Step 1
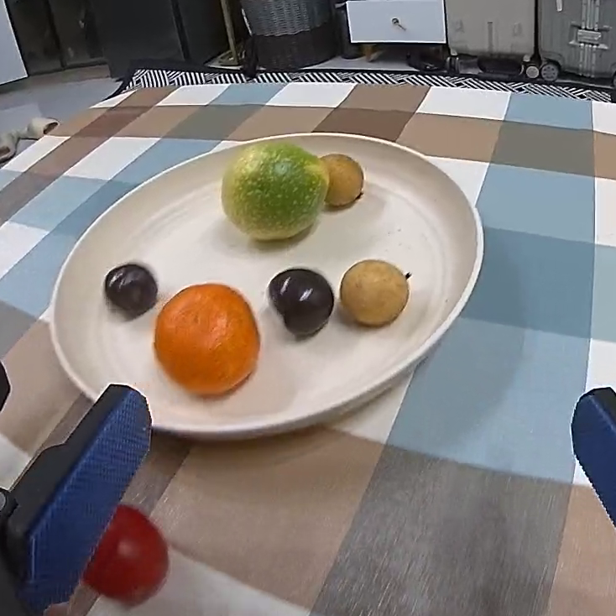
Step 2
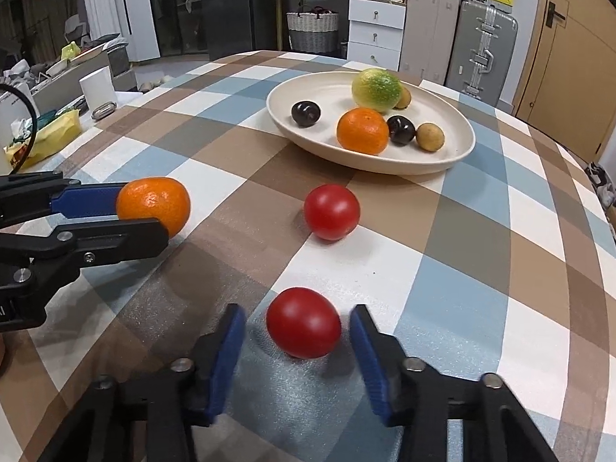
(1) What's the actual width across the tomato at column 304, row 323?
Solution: 3.2 cm.
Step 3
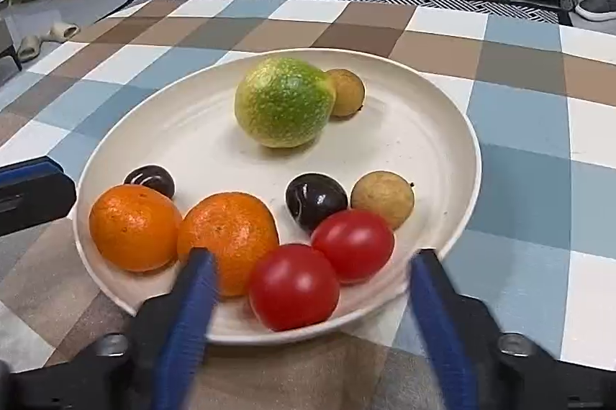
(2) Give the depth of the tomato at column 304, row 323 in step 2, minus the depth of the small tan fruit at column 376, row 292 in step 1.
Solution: -9.3 cm.
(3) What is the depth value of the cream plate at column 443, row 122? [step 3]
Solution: 22.2 cm.
